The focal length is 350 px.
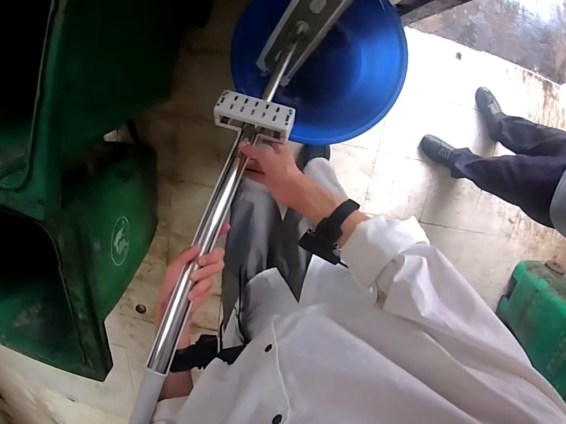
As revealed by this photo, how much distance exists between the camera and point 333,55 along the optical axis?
1272 millimetres

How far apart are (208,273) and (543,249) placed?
6.969ft

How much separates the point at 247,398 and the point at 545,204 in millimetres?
1014

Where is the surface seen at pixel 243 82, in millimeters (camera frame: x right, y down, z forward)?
(-113, -364, 936)

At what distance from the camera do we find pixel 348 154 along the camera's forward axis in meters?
1.525

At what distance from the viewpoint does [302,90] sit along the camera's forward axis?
1337mm

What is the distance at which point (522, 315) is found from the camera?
4.935 feet

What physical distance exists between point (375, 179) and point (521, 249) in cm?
107.1

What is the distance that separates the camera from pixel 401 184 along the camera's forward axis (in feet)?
5.259

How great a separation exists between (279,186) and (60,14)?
471mm

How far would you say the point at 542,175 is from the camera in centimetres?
80.1

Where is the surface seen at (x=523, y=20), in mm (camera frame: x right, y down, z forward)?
(1214, -946, 1246)

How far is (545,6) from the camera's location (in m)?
1.225

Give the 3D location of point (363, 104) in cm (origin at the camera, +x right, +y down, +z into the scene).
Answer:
(26.0, -34.6, 106.5)

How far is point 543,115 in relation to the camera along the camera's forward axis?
1.417 metres

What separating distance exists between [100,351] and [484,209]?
1.777 metres

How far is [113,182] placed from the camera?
106.4cm

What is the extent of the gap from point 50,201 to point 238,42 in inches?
25.15
